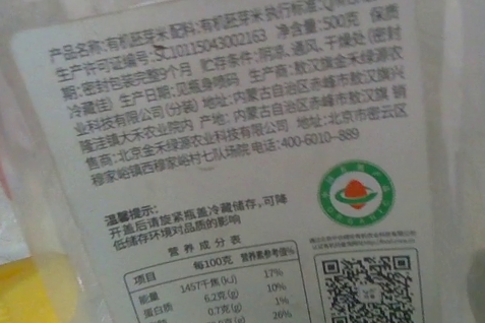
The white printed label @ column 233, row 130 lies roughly 0.03 m from the fingertips.
